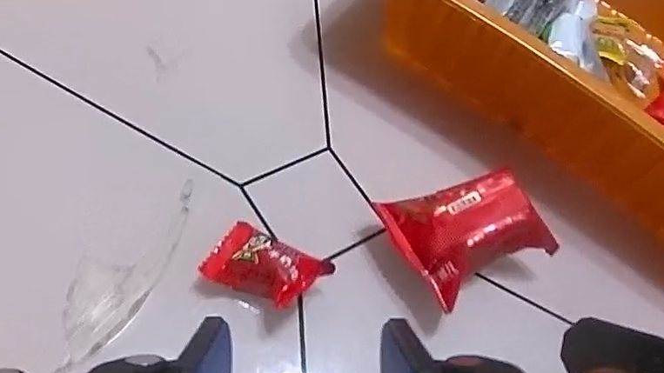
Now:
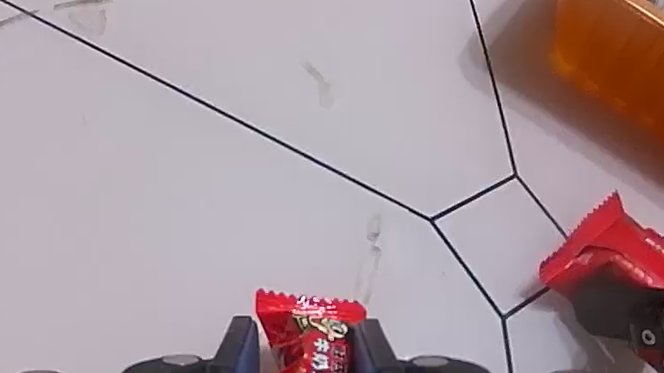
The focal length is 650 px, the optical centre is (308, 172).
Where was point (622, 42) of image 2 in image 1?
[439, 26]
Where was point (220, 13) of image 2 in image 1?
[80, 3]
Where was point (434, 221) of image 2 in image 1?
[244, 186]
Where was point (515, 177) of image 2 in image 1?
[328, 150]
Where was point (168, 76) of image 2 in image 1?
[27, 59]
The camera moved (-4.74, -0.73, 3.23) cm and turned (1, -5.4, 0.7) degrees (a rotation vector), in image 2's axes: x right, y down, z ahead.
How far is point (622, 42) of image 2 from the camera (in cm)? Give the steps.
Same point in image 1: (439, 26)
Lens distortion: too large to triangulate
Depth by eye ≈ 24.8 cm
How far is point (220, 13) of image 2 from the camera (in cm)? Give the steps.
Same point in image 1: (80, 3)
Lens distortion: too large to triangulate
Depth by eye ≈ 28.6 cm
